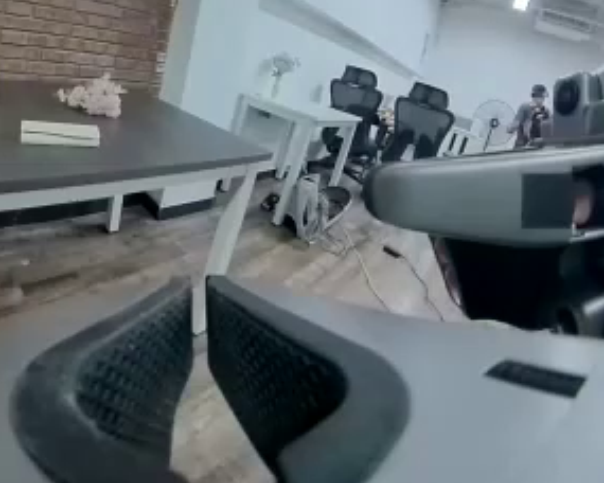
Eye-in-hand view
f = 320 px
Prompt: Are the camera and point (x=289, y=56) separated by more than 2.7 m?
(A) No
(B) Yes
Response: (A) No

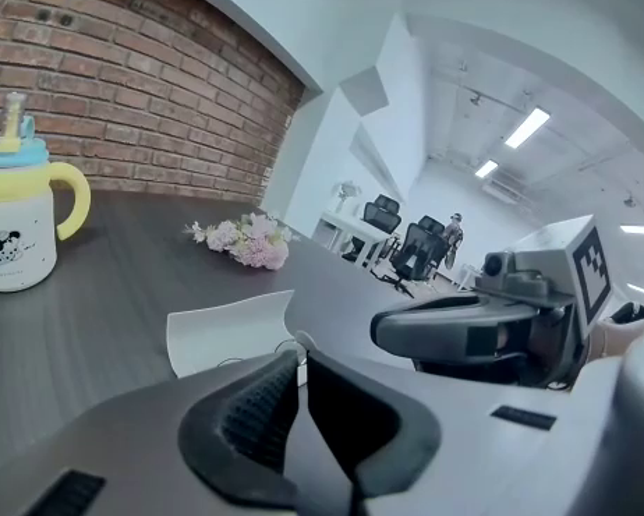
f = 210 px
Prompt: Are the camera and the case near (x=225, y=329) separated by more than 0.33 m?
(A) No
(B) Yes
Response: (A) No

